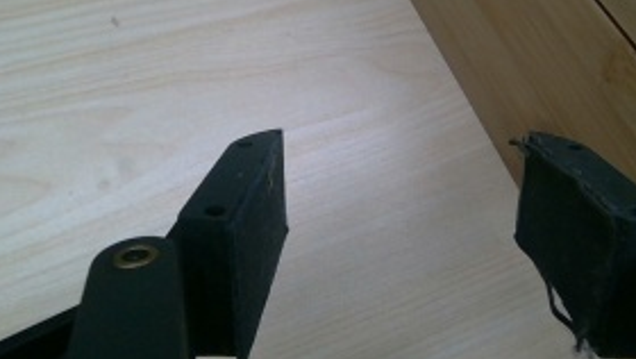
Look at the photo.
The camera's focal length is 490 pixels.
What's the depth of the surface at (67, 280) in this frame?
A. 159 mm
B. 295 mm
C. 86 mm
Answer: A
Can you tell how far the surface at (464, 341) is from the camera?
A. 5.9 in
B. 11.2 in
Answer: A
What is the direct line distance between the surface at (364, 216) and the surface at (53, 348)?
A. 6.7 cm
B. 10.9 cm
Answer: B
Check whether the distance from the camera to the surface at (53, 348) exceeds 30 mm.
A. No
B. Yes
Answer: B
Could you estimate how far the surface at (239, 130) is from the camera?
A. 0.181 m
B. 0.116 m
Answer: A
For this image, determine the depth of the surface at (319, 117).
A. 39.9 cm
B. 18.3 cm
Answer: B
